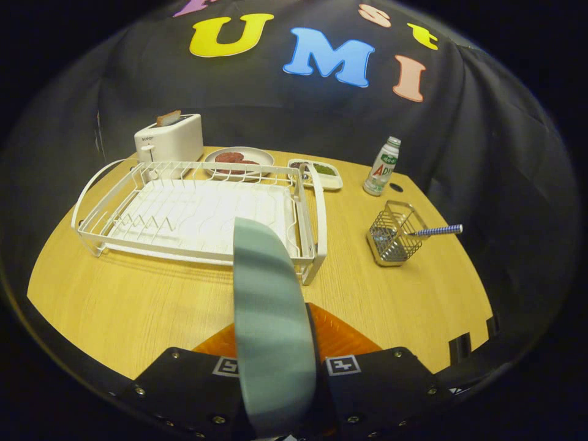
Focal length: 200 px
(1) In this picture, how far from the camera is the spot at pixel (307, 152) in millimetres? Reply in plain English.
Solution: The range from the camera to the spot at pixel (307, 152) is 822 millimetres.
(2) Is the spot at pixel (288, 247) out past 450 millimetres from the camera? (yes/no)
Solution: no
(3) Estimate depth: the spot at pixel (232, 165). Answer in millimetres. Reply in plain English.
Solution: The depth of the spot at pixel (232, 165) is 412 millimetres.
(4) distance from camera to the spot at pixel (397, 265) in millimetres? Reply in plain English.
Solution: The depth of the spot at pixel (397, 265) is 353 millimetres.
